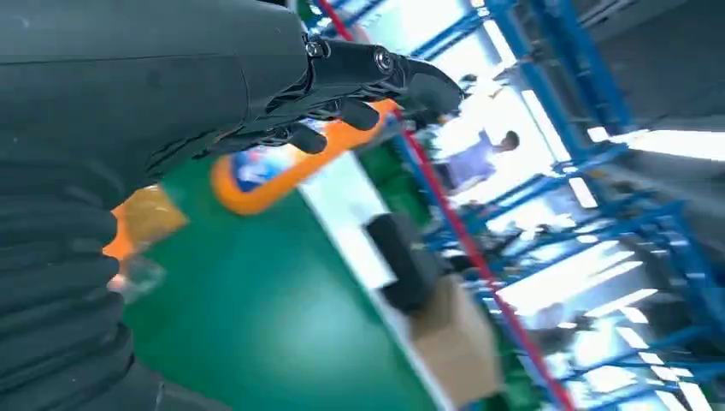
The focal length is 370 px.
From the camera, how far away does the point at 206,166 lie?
469mm

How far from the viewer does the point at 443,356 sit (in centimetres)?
77.7

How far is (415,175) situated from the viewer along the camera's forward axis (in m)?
2.212
